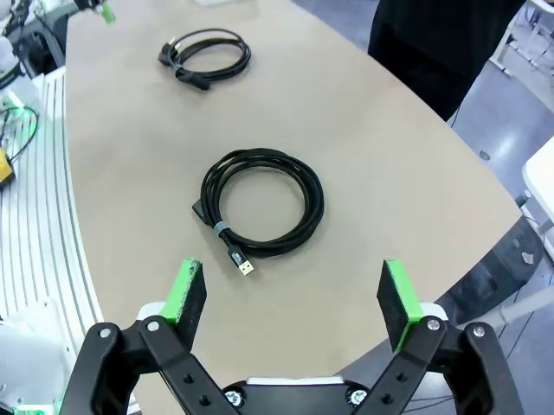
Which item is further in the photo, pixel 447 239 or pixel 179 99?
pixel 179 99

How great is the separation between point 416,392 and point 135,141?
1.289 meters

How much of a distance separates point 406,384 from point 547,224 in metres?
1.873

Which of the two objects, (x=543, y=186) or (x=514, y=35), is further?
(x=514, y=35)

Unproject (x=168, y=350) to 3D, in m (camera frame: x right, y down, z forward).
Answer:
(-0.032, 0.039, 0.082)

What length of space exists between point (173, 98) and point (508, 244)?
111.2 cm

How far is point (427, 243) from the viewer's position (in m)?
0.371

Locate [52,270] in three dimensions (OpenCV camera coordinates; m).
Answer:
(-0.430, 0.103, 0.480)

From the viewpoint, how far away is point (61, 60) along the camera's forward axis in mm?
1436

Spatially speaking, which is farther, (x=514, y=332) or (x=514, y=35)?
(x=514, y=35)

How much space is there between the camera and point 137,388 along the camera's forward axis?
27.7cm

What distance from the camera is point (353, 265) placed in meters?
0.355

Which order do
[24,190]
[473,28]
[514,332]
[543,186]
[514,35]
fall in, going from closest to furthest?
[543,186]
[473,28]
[24,190]
[514,332]
[514,35]

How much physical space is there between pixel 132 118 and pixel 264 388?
19.95 inches

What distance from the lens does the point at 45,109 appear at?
703 mm

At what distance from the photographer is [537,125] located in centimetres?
190.6

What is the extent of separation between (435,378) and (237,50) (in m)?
1.342

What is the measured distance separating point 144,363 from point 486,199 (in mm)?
493

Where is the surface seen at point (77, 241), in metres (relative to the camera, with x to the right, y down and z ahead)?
(-0.383, 0.048, 0.509)

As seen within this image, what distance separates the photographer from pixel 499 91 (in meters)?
2.061

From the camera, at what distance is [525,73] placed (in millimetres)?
2336

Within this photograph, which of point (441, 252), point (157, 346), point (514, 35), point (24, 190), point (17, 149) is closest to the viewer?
point (157, 346)

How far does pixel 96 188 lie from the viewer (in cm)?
39.9
